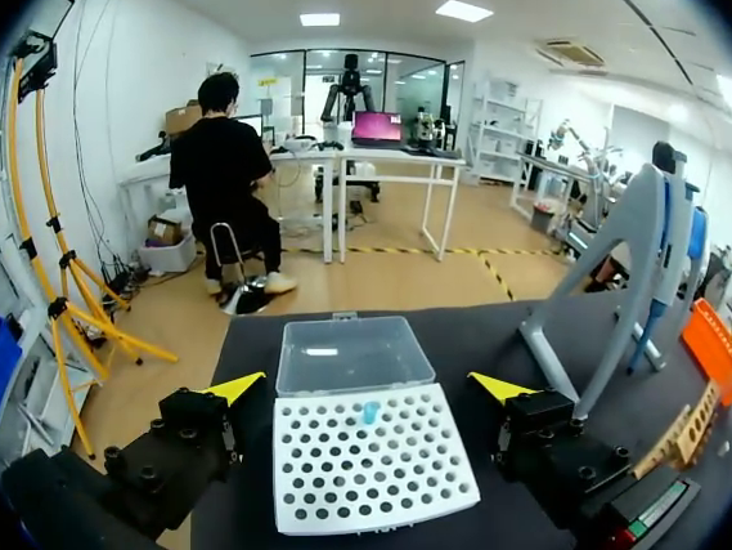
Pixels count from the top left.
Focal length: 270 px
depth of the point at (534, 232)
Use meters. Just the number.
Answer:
2.6
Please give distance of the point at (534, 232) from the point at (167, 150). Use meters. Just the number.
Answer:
3.5
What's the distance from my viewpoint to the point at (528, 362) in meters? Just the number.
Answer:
0.3
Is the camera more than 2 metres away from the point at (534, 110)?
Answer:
Yes
